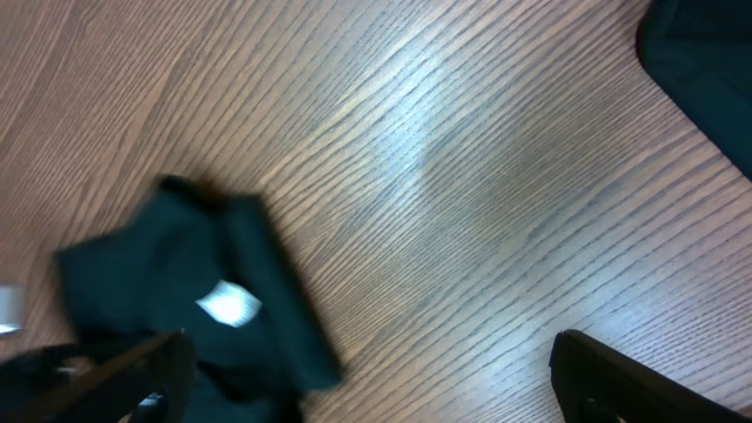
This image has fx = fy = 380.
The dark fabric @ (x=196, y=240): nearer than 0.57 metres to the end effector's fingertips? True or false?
True.
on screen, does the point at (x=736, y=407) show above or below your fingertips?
Below.
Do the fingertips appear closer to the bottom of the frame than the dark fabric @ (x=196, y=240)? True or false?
True.
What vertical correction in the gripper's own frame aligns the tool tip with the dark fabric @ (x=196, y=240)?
Down by 0.088 metres.
